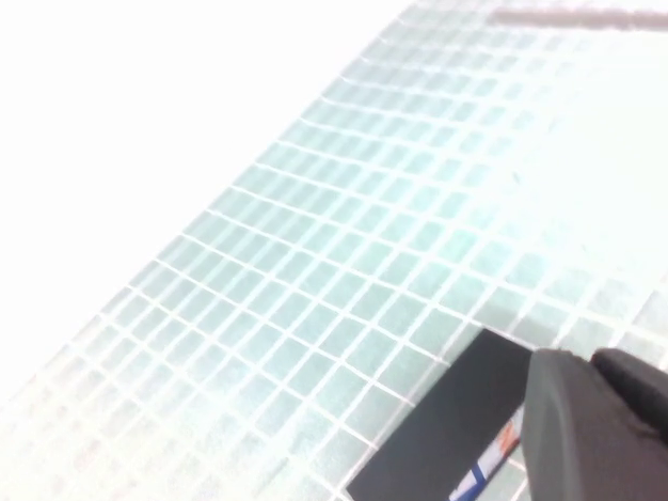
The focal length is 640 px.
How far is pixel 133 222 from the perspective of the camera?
2.595 feet

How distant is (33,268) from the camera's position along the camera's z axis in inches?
28.27

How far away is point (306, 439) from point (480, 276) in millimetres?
217

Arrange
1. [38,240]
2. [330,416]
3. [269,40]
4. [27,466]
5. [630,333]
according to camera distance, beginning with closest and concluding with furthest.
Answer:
[630,333] < [330,416] < [27,466] < [38,240] < [269,40]

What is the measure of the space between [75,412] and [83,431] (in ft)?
0.106

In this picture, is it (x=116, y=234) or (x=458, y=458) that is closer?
(x=458, y=458)

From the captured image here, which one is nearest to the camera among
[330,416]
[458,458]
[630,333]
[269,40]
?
[458,458]

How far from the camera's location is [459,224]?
65.7 cm

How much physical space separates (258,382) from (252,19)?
0.472 m

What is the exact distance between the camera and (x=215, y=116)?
0.833 m

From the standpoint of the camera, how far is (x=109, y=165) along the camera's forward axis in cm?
74.6

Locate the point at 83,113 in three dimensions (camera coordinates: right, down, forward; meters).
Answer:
(-0.272, -0.149, 0.708)

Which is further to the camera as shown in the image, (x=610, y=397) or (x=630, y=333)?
(x=630, y=333)

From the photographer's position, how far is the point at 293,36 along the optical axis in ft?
2.907

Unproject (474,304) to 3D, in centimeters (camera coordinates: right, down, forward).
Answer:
(12.6, 4.9, 58.1)

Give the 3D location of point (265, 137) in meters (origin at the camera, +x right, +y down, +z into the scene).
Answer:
(-0.096, -0.158, 0.901)

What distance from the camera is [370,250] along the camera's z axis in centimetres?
68.0

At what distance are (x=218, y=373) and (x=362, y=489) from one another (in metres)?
0.235

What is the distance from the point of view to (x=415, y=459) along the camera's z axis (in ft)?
1.491

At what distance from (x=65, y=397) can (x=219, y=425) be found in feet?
0.699

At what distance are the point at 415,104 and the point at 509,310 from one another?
36.9 centimetres

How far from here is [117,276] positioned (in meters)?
0.795

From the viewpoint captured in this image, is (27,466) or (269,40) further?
(269,40)
